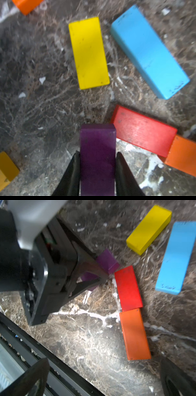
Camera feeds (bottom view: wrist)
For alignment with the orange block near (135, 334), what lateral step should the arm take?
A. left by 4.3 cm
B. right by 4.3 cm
B
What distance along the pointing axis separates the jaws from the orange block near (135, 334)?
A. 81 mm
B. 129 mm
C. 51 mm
C
